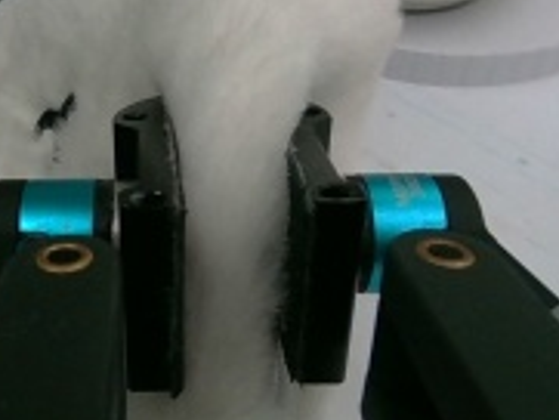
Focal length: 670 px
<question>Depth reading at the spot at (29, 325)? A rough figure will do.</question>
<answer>Roughly 6 centimeters</answer>
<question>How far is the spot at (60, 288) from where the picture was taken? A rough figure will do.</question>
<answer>Roughly 7 centimeters</answer>
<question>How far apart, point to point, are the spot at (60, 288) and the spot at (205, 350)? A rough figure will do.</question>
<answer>Roughly 3 centimeters</answer>
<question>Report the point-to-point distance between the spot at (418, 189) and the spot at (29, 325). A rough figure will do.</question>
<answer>Roughly 6 centimeters</answer>
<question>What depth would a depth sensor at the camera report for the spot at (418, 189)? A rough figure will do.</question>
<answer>Roughly 10 centimeters</answer>
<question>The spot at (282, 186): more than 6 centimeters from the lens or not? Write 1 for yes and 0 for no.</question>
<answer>1</answer>
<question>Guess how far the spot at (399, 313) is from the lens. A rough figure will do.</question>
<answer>Roughly 8 centimeters</answer>
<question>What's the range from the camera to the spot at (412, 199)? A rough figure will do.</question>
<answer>Roughly 9 centimeters</answer>
